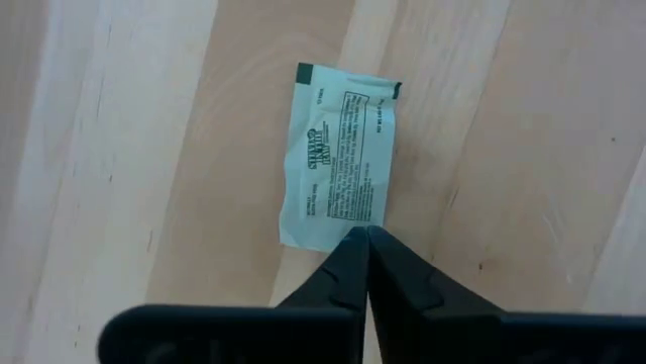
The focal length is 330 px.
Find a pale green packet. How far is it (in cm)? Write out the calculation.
Position in the image: (341, 122)
Opposite edges: (326, 251), (349, 72)
Apparent span = sqrt((349 - 326)**2 + (251 - 72)**2) = 180 px
Actual span ~ 5.0 cm
Distance = focal length * actual span / apparent span = 330 * 5.0 / 180 = 9.2 cm
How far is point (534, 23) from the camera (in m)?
0.080
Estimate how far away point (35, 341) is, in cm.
11.4
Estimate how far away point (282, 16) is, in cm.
9.3
